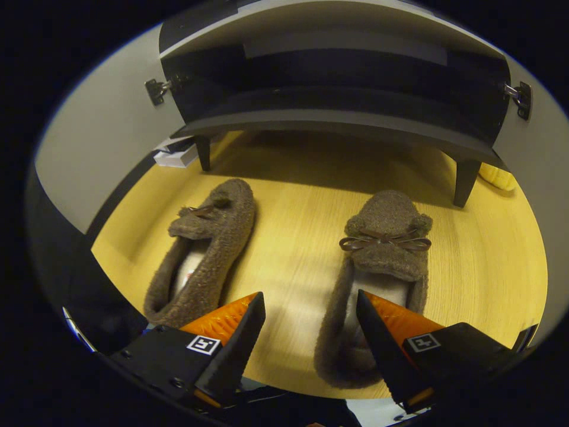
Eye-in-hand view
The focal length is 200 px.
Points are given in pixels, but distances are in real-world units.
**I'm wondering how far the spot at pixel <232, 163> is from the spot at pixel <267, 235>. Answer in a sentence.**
The direct distance between the spot at pixel <267, 235> and the spot at pixel <232, 163> works out to 8.3 inches.

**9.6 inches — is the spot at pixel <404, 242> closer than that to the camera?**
yes

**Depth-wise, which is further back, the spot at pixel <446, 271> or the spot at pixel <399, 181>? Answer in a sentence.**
Between the spot at pixel <446, 271> and the spot at pixel <399, 181>, the greater distance from the camera belongs to the spot at pixel <399, 181>.

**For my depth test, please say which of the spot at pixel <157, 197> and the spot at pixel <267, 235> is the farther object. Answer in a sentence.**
Comparing the spot at pixel <157, 197> with the spot at pixel <267, 235>, the object at greater depth is the spot at pixel <157, 197>.

